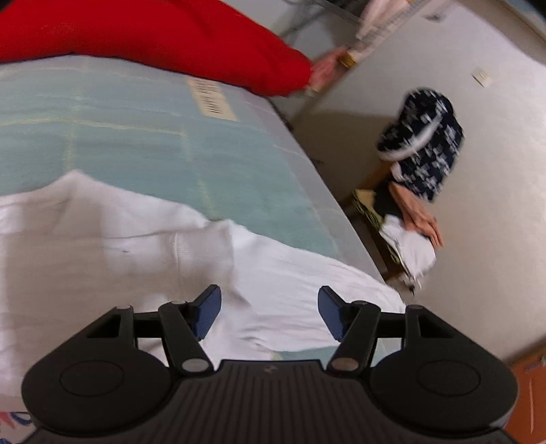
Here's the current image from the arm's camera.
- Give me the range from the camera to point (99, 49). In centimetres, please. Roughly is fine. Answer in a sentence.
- It's 28 centimeters away.
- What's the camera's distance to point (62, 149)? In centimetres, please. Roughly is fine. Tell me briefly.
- About 20 centimeters.
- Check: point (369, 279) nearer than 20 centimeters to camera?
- no
